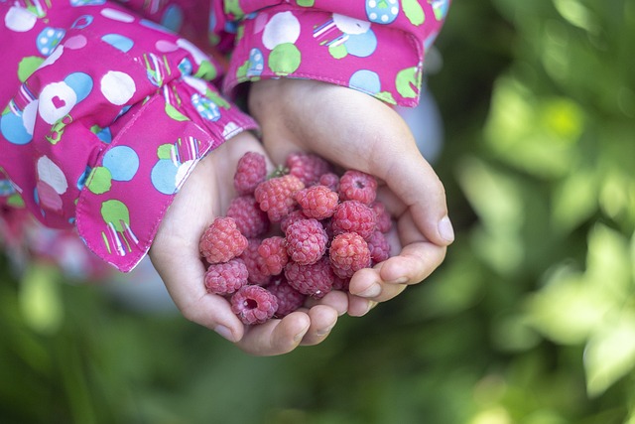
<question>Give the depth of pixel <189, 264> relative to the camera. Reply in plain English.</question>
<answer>It's 0.462 m away.</answer>
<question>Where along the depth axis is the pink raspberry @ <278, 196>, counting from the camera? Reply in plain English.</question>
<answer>Estimated at 0.464 m.</answer>
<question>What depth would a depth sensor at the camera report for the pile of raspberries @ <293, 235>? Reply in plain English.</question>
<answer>The depth is 0.446 m.</answer>
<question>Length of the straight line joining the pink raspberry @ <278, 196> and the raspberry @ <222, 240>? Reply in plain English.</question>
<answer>Looks like 0.033 m.</answer>
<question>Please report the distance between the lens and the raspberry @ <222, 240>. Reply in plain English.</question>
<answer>Its depth is about 0.453 m.</answer>
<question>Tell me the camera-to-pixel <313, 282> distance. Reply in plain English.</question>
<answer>Roughly 0.451 m.</answer>
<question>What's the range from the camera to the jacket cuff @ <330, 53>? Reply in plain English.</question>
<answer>Somewhere near 0.467 m.</answer>
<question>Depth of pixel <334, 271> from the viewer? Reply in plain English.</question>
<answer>Roughly 0.453 m.</answer>
